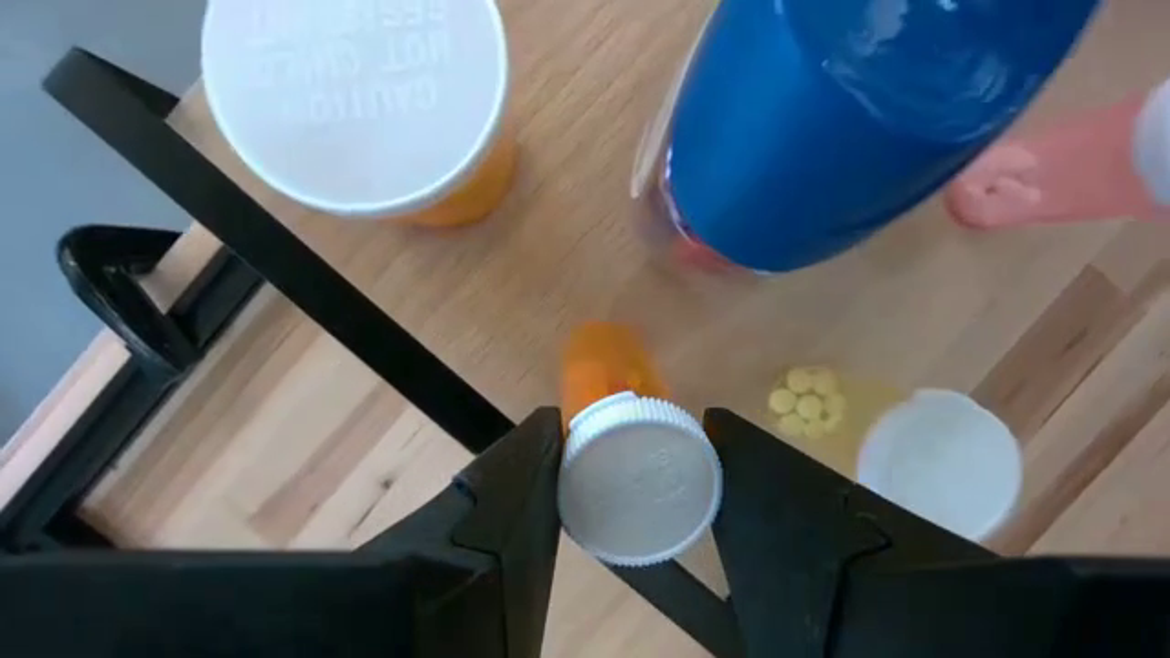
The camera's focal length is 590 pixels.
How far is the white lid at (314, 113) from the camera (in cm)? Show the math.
Actual span ≈ 4.4 cm
Edge pixels: (212, 113), (503, 113)
Span in the image = 503 − 212 = 291 px
Depth = focal length × actual span / span in the image = 590 × 4.4 / 291 = 8.9 cm
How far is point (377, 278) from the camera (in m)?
0.156
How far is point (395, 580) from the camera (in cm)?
3.4
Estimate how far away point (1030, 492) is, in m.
0.326
